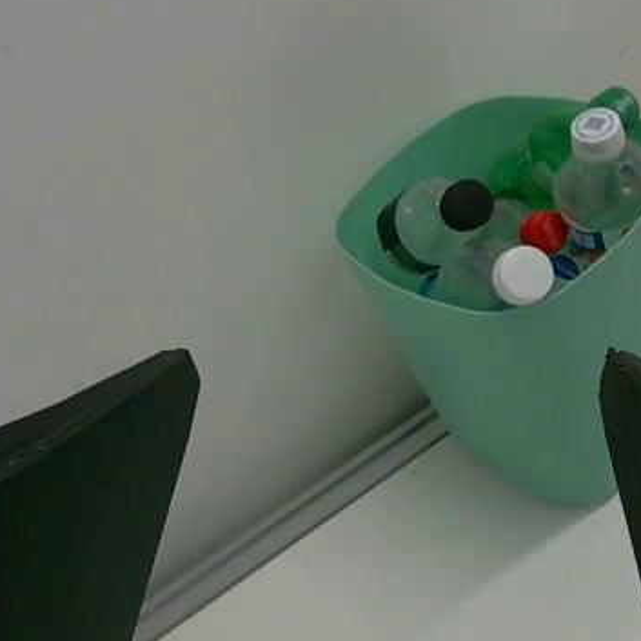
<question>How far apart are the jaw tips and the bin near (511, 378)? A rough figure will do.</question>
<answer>32 cm</answer>
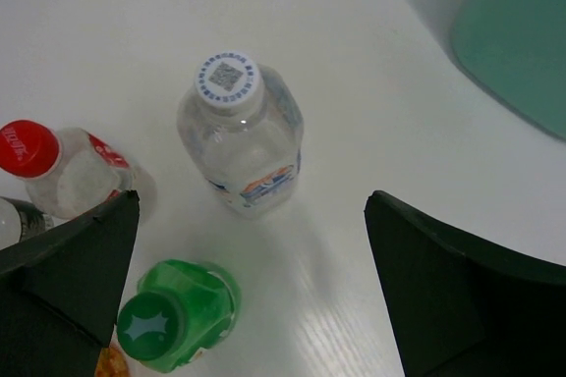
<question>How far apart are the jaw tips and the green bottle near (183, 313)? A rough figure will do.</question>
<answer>7 cm</answer>
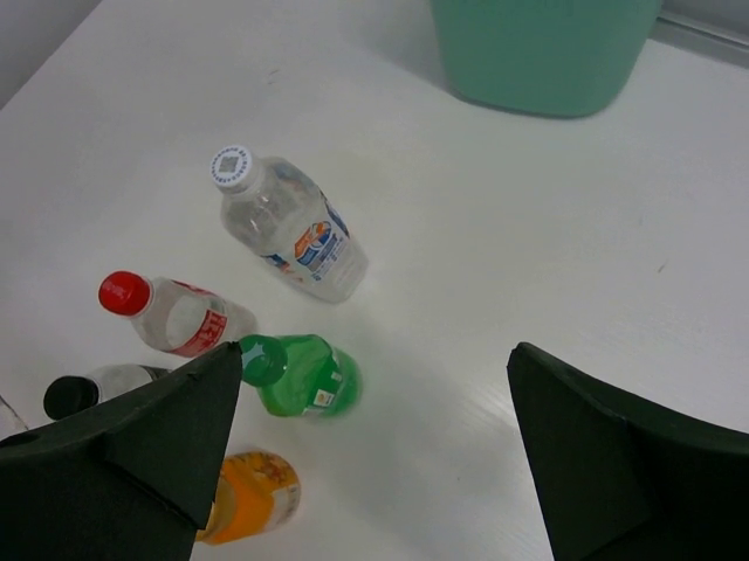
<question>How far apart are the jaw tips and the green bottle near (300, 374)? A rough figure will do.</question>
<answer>18 cm</answer>
